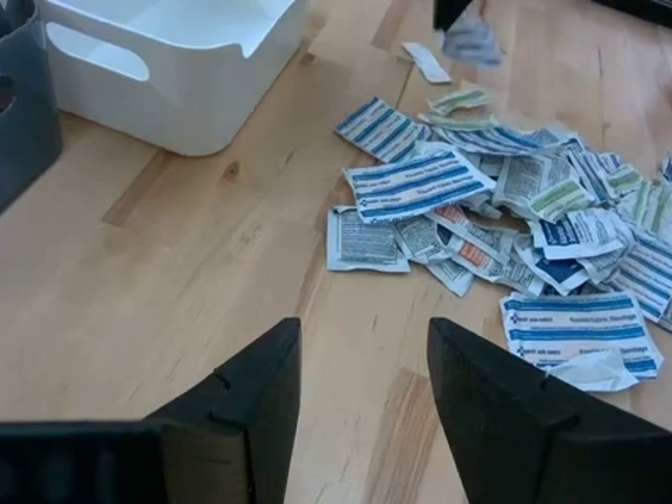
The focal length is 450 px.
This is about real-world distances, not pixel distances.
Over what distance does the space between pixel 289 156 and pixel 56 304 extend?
0.525 feet

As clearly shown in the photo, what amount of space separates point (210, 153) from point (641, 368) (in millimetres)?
269

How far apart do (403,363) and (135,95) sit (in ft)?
0.66

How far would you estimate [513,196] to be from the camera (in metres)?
0.29

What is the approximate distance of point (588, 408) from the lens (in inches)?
2.55

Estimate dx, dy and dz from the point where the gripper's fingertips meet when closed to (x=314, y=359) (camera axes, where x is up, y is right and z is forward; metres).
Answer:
(-0.030, -0.018, 0.105)

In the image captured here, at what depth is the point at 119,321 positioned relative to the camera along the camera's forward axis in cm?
20.3

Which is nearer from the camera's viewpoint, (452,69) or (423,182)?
(423,182)

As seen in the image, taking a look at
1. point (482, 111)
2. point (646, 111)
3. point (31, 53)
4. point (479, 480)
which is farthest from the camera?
point (646, 111)

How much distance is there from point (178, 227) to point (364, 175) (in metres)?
0.12

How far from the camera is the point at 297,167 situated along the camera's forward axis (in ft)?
0.95

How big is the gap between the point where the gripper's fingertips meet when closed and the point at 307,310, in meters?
0.12

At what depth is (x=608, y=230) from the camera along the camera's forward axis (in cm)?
27.6

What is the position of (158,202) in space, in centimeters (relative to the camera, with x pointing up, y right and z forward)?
(2.7, -9.8, 24.9)

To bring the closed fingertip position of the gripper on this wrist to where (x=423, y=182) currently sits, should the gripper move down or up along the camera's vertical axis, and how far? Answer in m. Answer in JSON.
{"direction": "up", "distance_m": 0.064}

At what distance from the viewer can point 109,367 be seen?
190mm

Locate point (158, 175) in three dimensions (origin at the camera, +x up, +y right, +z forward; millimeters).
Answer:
(44, -103, 260)

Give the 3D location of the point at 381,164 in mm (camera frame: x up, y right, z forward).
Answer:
(59, 31, 311)

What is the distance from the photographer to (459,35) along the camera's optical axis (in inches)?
17.44

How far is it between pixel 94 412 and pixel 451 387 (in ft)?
0.51

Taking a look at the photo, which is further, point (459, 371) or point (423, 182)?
point (423, 182)

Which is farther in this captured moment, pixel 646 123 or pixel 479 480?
pixel 646 123

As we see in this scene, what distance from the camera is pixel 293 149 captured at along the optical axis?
11.82 inches

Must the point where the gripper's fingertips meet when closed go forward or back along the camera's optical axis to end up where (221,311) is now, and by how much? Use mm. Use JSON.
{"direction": "forward", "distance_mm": 109}

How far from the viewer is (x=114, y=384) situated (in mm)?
186

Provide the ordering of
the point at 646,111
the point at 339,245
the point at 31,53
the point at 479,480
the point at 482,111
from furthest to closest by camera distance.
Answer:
the point at 646,111 > the point at 482,111 > the point at 339,245 > the point at 31,53 > the point at 479,480

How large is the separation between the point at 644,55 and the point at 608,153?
0.25 meters
